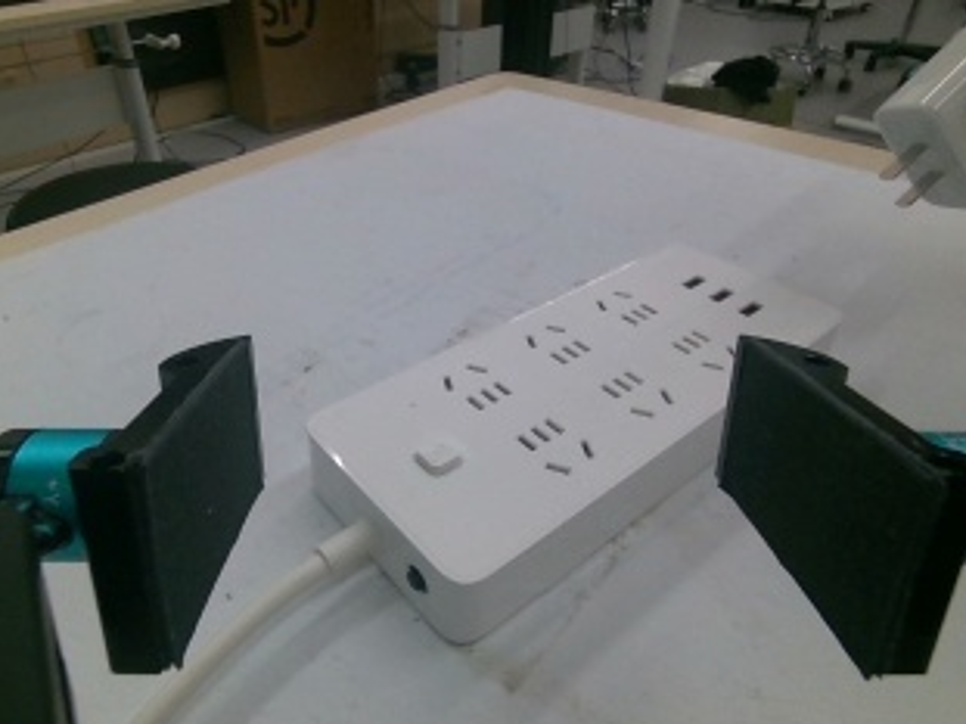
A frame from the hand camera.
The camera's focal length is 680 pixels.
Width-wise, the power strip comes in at 3.5 inches.
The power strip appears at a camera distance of 8.5 inches.
